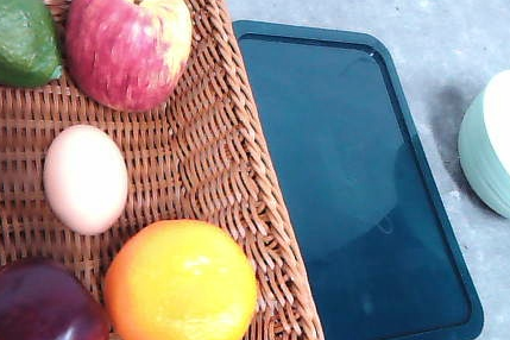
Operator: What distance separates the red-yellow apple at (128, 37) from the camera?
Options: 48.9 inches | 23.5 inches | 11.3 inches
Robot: 11.3 inches
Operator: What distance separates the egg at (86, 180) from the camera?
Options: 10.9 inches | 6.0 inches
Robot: 10.9 inches
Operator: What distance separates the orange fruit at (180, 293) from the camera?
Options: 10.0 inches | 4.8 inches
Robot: 10.0 inches
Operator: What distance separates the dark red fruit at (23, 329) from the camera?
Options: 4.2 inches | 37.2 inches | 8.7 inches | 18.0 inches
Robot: 8.7 inches
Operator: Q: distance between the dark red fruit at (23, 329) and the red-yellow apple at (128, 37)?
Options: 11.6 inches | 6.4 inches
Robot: 6.4 inches
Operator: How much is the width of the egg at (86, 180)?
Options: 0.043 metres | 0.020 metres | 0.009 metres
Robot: 0.043 metres
